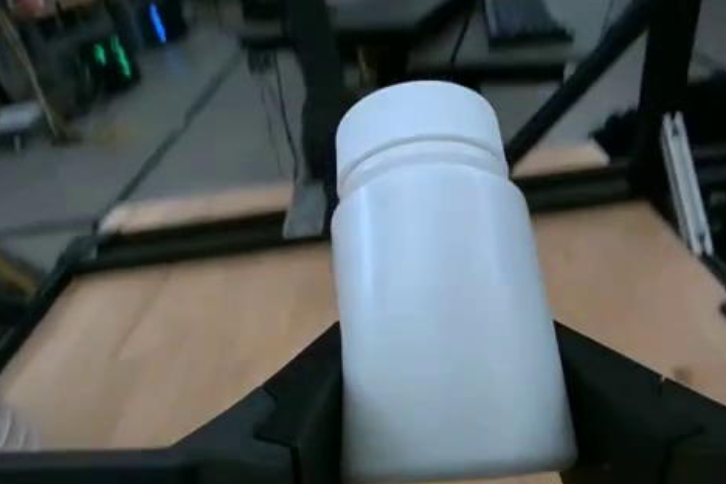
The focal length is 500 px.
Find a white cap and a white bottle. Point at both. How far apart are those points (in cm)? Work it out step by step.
White cap: pixel (422, 110), depth ≈ 9.1 cm
White bottle: pixel (456, 404), depth ≈ 7.0 cm
Offset across the image ≈ 4.7 cm
Depth offset = 9.1 − 7.0 = 2.1 cm
Straight-line distance = √(offset across the image² + depth offset²) = √(4.7² + 2.1²) = 5.1 cm
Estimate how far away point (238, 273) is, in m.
0.602
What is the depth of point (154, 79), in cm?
474.0
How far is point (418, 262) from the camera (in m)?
0.078
